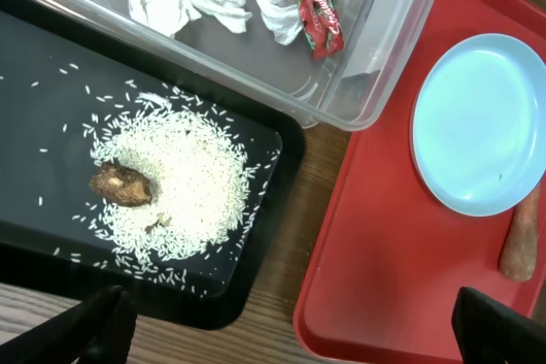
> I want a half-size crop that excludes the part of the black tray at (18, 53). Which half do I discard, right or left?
Left
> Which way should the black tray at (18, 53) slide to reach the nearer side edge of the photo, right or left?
Left
